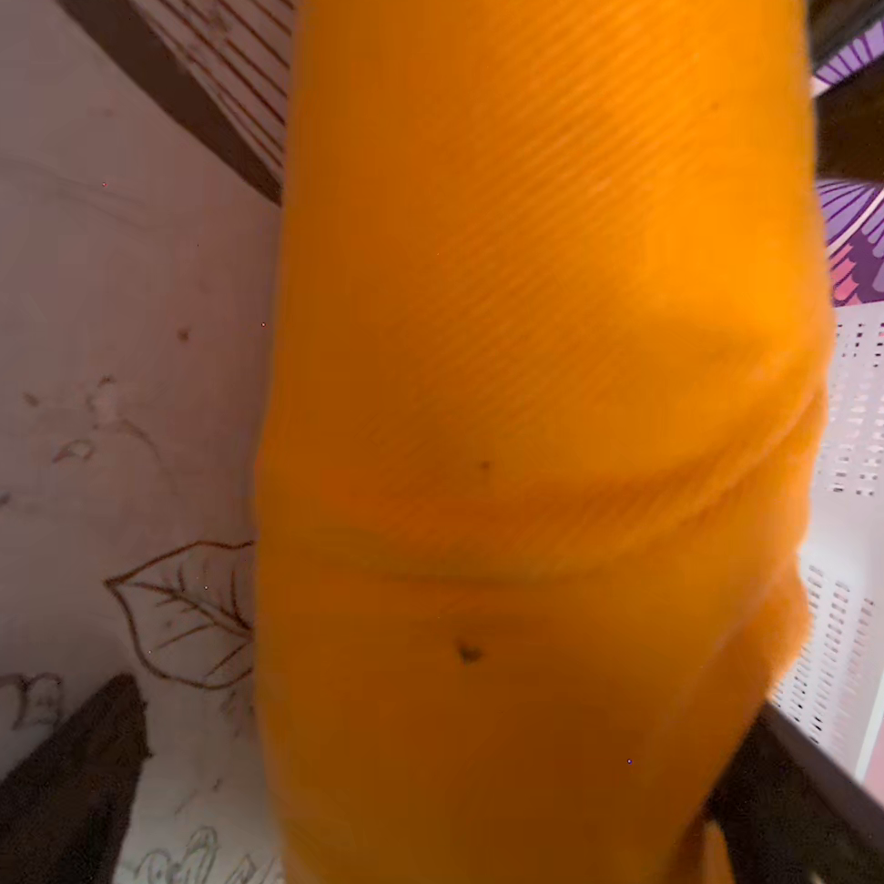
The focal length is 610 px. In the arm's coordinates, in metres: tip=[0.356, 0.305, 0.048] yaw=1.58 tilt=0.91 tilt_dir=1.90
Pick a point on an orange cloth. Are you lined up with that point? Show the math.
Orange cloth: pixel (574, 3)
Spot straight below the gripper: (427, 713)
Error right in the image ≈ -0.011 m (measured parallel to the ground, though from here the point appears right of the landing spot)
Error up in the image ≈ 0.087 m
Image right, in the arm's axes = (cos(yaw), sin(yaw)) = (cos(1.58), sin(1.58)) = (-0.009, 1.000)
Image up, in the arm's axes = (-sin(yaw), cos(yaw)) = (-1.000, -0.009)
Move = error right * image right + error up * image up = -0.011 * (-0.009, 1.000) + 0.087 * (-1.000, -0.009) = (-0.087, -0.012) m
New position = tip + move = (0.356, 0.305) + (-0.087, -0.012) = (0.269, 0.293) m
Length of the move = sqrt((-0.087)^2 + (-0.012)^2) = 0.088 m
Lined up (within 0.02 m)? 0.088 >= 0.02, so no
